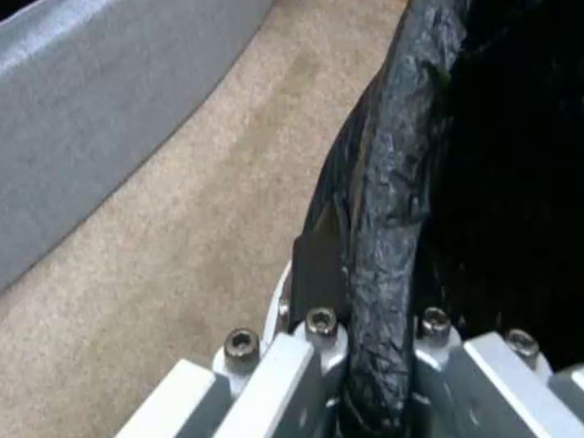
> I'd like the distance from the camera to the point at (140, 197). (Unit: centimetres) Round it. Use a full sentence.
The point at (140, 197) is at a depth of 53 cm.
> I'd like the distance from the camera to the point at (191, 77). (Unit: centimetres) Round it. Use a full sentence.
The point at (191, 77) is at a depth of 56 cm.
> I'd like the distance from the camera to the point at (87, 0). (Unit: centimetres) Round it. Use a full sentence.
The point at (87, 0) is at a depth of 42 cm.
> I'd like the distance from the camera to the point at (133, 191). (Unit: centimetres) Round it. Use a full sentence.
The point at (133, 191) is at a depth of 53 cm.
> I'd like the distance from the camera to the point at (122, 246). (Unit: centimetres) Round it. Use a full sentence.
The point at (122, 246) is at a depth of 49 cm.
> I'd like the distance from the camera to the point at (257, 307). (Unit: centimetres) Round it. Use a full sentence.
The point at (257, 307) is at a depth of 45 cm.
